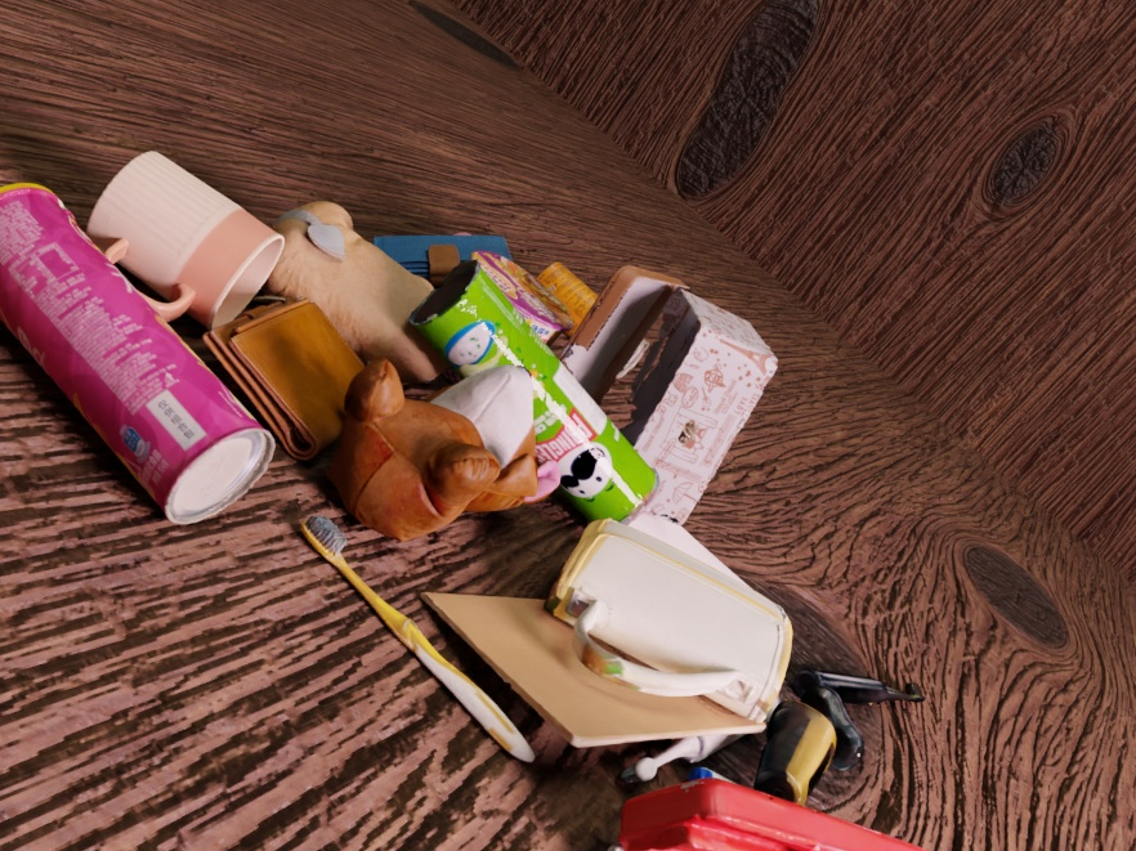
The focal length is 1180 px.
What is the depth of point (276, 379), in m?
0.795
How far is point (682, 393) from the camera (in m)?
0.967
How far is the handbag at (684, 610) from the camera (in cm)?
78.0
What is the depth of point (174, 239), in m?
0.766
